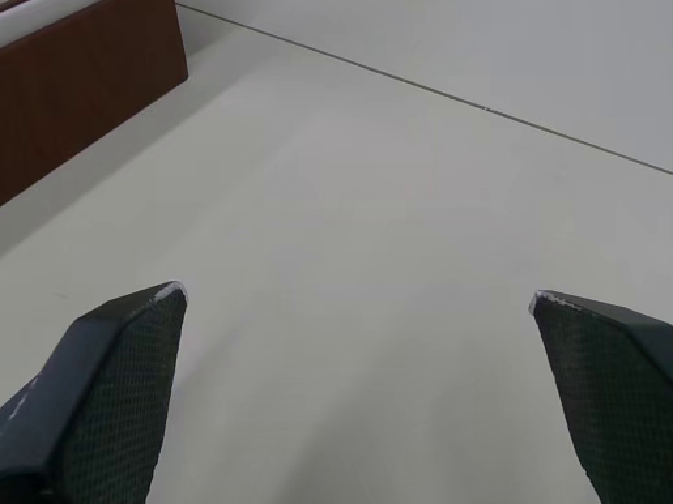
Work out how far pixel [173, 128] is from the box side wall near [37, 93]. (Unit: millimetres)
About 56 millimetres apart.
Which is farther from the spot the photo was taken from, pixel [224, 240] or pixel [122, 102]?
That's pixel [122, 102].
I want the one farther from the camera, pixel [173, 128] or the box side wall near [37, 93].
It would be pixel [173, 128].
How far back from the lens is pixel [39, 26] in millimetres?
About 182 millimetres.
how far is it pixel [224, 240] to pixel [11, 233]
(Unit: millimetres)
About 78 millimetres.
